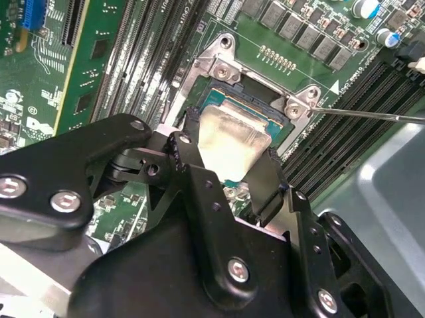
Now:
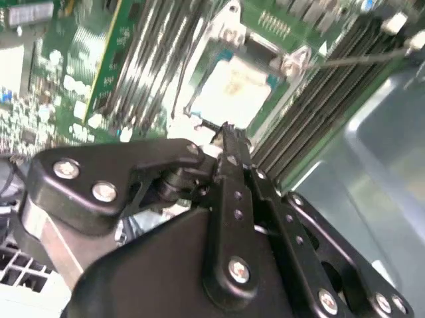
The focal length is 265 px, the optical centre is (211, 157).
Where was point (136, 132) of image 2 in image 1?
hidden
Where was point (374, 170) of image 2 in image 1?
[396, 236]
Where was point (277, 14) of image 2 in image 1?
[279, 48]
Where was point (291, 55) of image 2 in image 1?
[297, 95]
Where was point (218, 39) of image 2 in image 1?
[207, 77]
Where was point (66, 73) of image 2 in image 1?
[29, 115]
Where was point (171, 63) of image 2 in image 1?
[152, 104]
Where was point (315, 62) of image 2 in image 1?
[325, 102]
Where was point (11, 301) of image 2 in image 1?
out of view
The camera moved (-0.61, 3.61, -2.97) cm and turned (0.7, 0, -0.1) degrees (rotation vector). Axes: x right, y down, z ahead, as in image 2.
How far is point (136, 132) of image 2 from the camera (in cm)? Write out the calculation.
In image 1: hidden, so can't triangulate
Depth ≈ 20.2 cm
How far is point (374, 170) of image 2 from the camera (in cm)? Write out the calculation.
In image 1: (396, 236)
Lens distortion: small
With the camera's turn undone = (396, 236) rotated by (-0.7, 0, 0.1) degrees = (397, 240)
Parallax in y = 240 - 170 = 70 px
Pixels from centre = 240 - 157 = 83 px
Depth = (focal length * move down - pixels from centre * move ahead) / parallax = (265 * 3.61 - 83 * (-2.97)) / 70 = (956.65 - (-246.51)) / 70 = 1203.16 / 70 = 17.2 cm
